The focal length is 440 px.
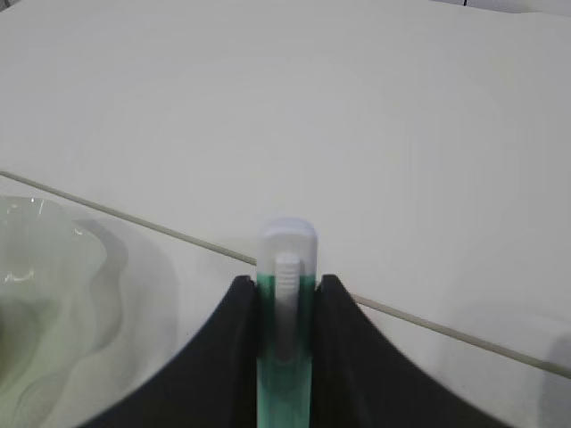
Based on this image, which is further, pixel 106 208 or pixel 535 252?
pixel 106 208

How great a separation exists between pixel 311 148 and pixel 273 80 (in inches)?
5.63

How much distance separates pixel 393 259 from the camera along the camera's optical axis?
15.18 inches

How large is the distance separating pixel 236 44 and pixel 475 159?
0.375 m

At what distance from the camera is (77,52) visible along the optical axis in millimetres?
634

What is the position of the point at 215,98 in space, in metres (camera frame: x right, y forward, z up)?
(-0.091, 0.554, 0.125)

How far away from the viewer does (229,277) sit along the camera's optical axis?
14.72 inches

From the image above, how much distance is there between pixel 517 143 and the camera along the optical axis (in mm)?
489

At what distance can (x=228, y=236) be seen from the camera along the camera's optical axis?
1.328 feet

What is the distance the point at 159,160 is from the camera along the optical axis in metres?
0.477

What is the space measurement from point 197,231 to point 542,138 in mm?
390

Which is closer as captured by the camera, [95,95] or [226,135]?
[226,135]

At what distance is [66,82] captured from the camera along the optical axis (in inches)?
22.92

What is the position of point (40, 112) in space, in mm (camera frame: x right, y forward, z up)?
(-300, 538, 103)

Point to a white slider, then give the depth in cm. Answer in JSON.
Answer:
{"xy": [285, 279], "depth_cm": 11.2}

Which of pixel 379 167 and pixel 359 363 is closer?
pixel 359 363

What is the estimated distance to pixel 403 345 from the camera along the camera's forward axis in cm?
33.1

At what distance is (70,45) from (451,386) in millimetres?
655
